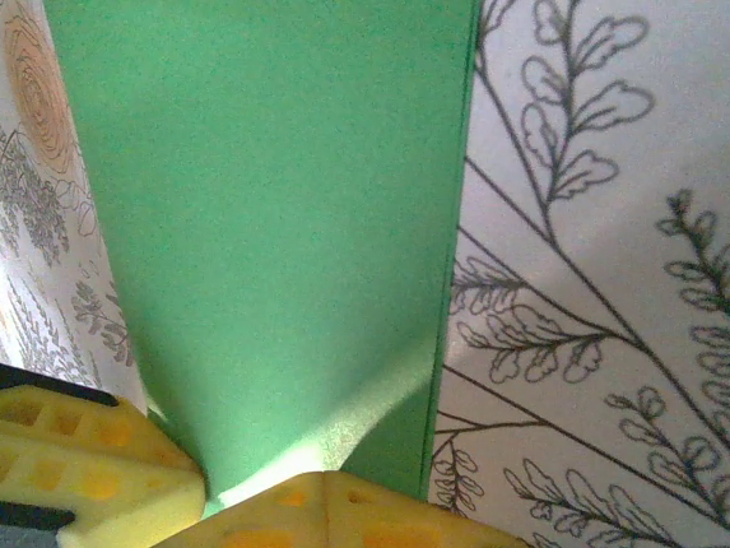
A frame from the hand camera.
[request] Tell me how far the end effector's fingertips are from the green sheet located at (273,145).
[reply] 0.06 metres
